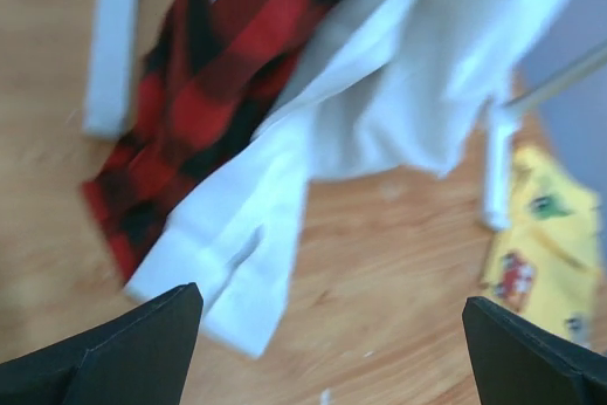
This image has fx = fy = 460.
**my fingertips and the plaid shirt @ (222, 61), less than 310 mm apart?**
yes

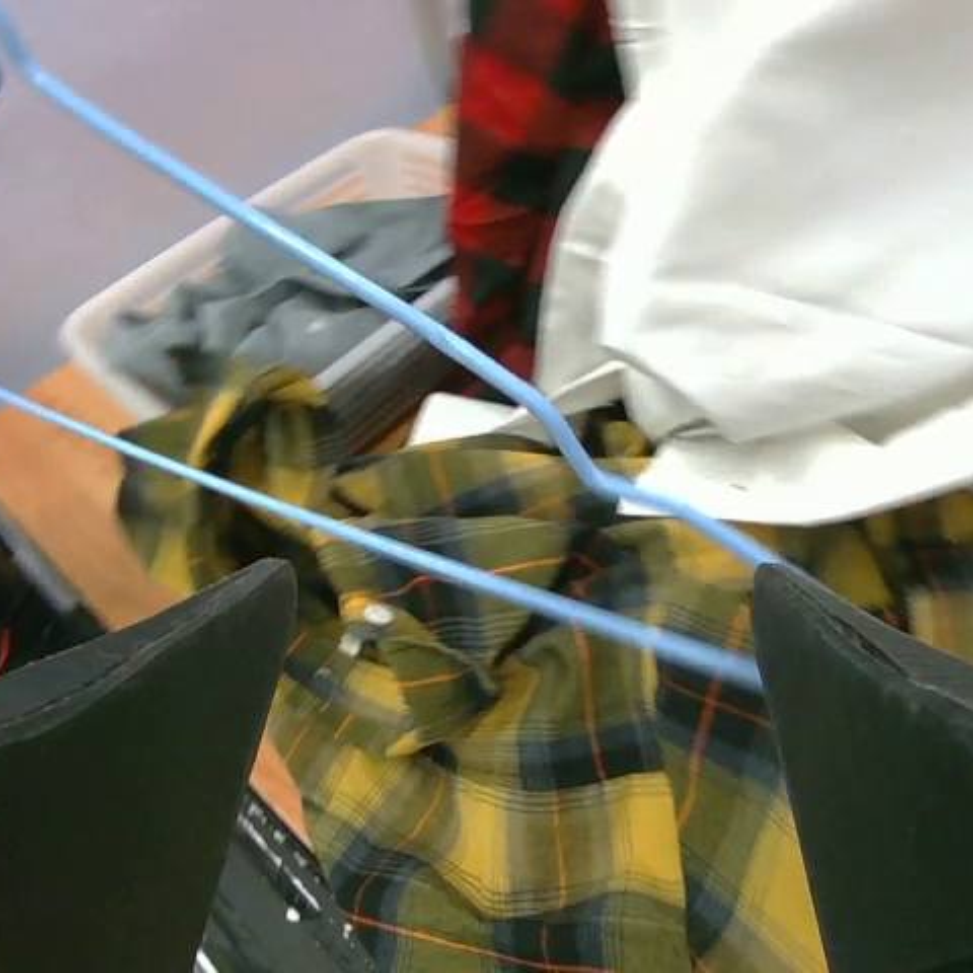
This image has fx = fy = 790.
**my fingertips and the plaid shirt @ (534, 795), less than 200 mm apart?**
no

